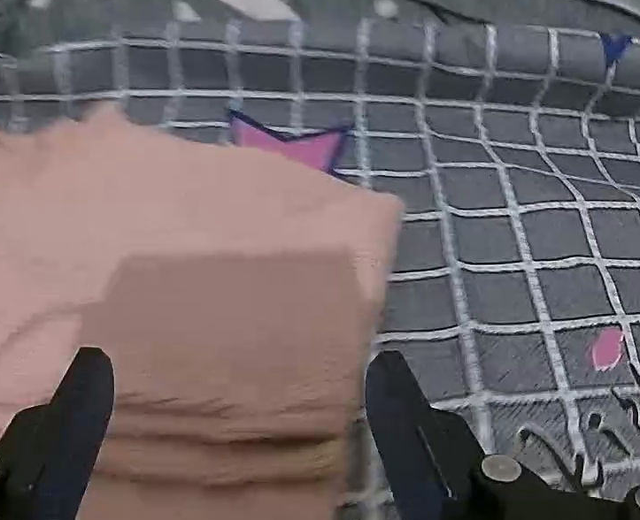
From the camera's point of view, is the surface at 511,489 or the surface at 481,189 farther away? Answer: The surface at 481,189
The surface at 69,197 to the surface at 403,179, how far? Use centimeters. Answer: 19.3cm
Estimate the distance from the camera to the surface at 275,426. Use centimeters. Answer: 18.0cm
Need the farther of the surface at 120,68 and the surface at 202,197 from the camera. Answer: The surface at 120,68
